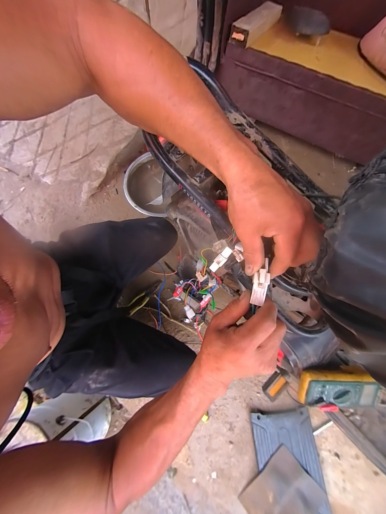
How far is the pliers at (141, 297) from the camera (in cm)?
77.3
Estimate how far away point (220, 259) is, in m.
0.236
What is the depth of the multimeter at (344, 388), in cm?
41.8
